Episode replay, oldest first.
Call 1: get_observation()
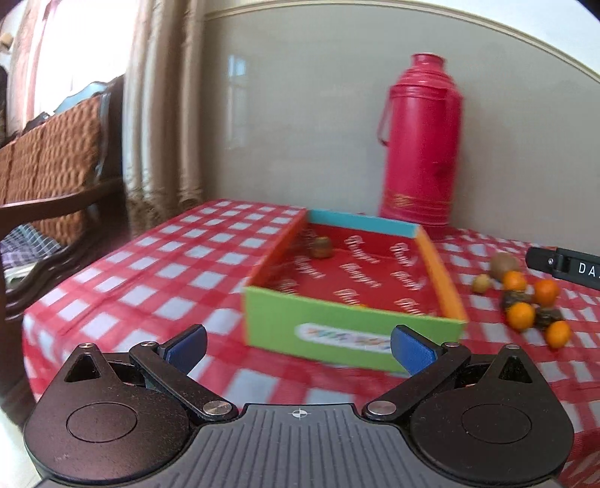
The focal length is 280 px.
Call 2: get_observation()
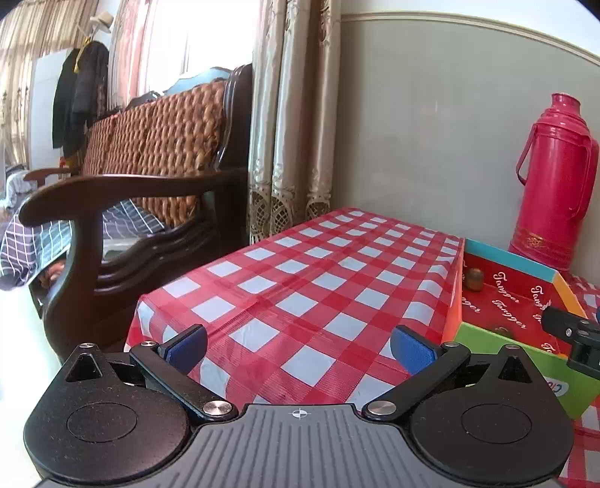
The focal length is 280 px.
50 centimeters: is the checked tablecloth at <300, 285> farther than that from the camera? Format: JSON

{"result": false}

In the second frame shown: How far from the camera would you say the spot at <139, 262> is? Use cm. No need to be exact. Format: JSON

{"result_cm": 57}

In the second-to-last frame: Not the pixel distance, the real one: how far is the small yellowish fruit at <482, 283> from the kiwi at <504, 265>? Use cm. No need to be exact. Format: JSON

{"result_cm": 7}

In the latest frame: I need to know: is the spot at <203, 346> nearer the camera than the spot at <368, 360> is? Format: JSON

{"result": true}

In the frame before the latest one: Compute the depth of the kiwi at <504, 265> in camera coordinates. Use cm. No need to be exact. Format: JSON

{"result_cm": 33}

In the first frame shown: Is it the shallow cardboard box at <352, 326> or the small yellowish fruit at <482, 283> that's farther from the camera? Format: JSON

{"result": "small yellowish fruit"}

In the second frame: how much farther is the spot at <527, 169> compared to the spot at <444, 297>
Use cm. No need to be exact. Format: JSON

{"result_cm": 12}

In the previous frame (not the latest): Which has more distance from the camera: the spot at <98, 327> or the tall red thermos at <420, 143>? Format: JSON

{"result": "tall red thermos at <420, 143>"}

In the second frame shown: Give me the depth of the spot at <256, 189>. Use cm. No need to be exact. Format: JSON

{"result_cm": 65}

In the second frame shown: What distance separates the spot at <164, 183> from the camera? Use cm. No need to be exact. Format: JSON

{"result_cm": 52}

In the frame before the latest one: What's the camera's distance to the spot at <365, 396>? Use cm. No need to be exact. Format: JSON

{"result_cm": 18}

